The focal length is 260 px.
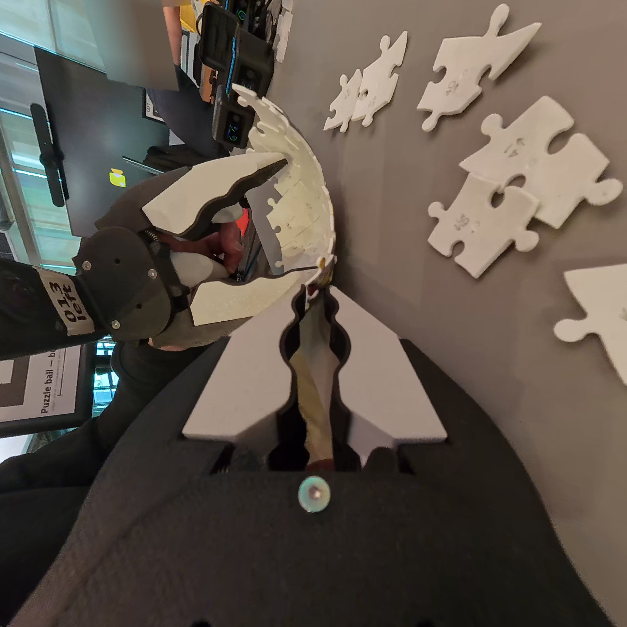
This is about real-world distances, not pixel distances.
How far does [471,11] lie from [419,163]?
0.051 metres

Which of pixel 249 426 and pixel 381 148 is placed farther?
pixel 381 148

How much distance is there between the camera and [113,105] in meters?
2.493

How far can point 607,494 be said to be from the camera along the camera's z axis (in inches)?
2.42

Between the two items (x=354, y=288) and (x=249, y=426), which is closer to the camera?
(x=249, y=426)

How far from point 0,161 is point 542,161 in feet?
18.458

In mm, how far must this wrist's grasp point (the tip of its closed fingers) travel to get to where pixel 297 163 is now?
79

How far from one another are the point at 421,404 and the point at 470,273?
0.162 feet

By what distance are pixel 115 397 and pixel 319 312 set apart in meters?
0.308

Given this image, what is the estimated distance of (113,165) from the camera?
278.8 cm

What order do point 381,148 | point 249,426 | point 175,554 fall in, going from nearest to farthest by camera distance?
point 175,554 < point 249,426 < point 381,148

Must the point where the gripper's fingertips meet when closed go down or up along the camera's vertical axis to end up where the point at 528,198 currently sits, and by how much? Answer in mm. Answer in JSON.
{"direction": "up", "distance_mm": 17}

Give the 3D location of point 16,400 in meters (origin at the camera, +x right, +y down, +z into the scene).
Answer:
(-0.491, 0.144, 0.435)

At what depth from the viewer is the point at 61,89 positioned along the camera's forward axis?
232.1 cm

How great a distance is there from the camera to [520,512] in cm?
5.1

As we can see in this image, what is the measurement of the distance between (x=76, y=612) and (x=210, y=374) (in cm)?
4.9

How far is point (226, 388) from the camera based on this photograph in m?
0.075

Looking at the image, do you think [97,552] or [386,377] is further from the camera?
[386,377]

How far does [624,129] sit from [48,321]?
8.57 inches

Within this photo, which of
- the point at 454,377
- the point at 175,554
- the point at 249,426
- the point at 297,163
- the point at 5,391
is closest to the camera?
the point at 175,554

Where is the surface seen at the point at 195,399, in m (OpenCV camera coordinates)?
(-0.032, 0.024, 0.072)

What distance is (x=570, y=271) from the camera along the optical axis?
0.219 ft

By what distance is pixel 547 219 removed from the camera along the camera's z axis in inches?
2.81

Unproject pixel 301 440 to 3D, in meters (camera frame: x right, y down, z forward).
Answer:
(-0.009, 0.097, 0.201)

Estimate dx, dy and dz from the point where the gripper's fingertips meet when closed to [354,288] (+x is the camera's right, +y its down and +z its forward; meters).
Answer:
(0.023, 0.000, 0.001)

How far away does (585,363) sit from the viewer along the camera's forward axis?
0.216 feet

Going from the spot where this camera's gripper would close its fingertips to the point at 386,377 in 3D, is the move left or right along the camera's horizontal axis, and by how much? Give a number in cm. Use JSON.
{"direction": "right", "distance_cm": 2.1}
